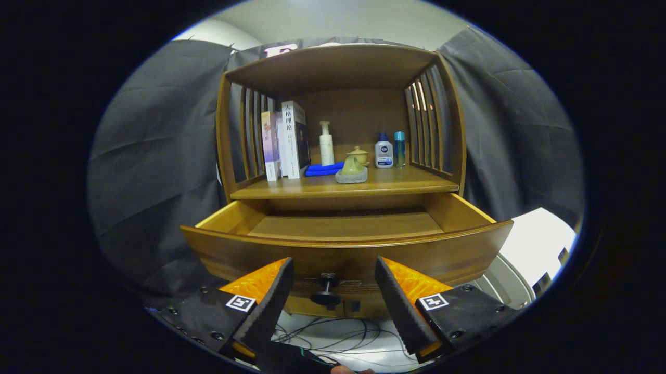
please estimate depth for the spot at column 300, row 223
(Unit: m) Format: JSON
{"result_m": 0.427}
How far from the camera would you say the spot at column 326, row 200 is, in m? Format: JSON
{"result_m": 0.483}
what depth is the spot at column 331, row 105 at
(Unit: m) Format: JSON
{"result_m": 0.578}
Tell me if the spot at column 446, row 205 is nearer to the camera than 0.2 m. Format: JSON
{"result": false}
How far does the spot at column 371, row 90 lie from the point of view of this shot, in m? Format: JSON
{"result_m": 0.545}
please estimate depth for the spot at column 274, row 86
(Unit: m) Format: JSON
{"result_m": 0.435}
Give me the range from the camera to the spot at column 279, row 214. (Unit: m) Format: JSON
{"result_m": 0.488}
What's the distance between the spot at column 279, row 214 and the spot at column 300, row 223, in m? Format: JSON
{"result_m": 0.102}
